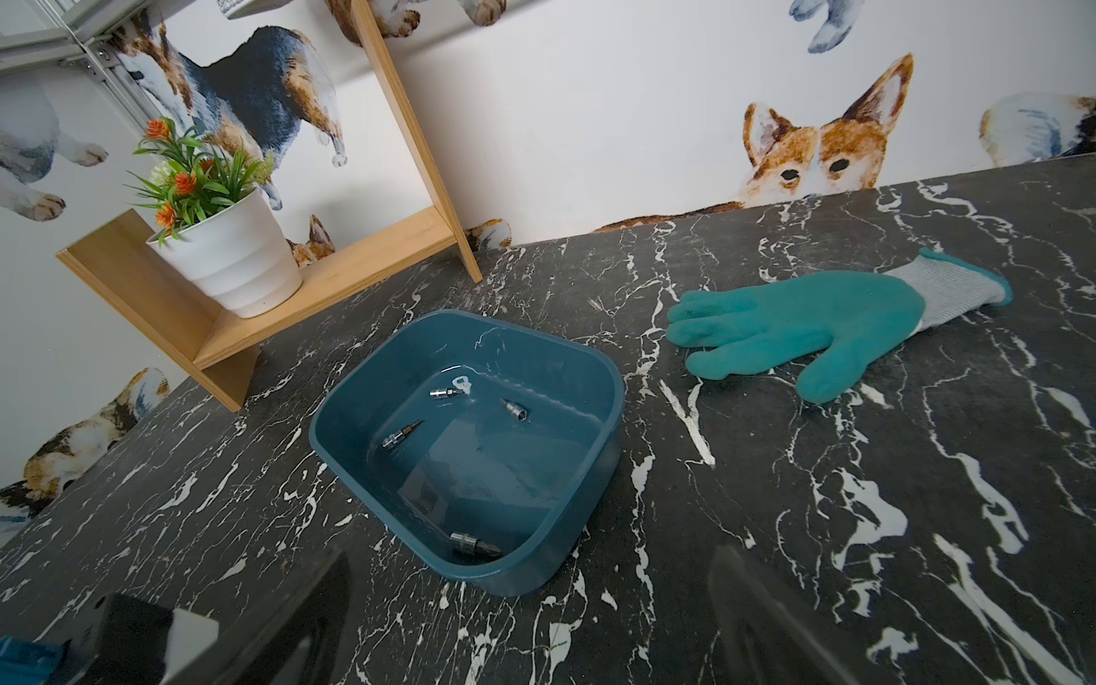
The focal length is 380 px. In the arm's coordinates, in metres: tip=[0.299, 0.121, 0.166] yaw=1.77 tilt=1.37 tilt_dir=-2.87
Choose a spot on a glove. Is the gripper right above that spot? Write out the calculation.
Glove: at (830, 332)
Spot straight below the gripper: below the image
Gap right in the image ≈ 0.189 m
Gap up in the image ≈ 0.188 m
Image right, in the arm's axes = (cos(yaw), sin(yaw)) = (cos(1.77), sin(1.77)) = (-0.198, 0.980)
Image up, in the arm's axes = (-sin(yaw), cos(yaw)) = (-0.980, -0.198)
Move = gap right × image right + gap up × image up = 0.189 × (-0.198, 0.980) + 0.188 × (-0.980, -0.198) = (-0.222, 0.148) m
Target = tip + move = (0.299, 0.121) + (-0.222, 0.148) = (0.077, 0.269) m
Length of the move = √((-0.222)² + 0.148²) = 0.267 m
Lined up (within 0.02 m)? 0.267 ≥ 0.02, so no
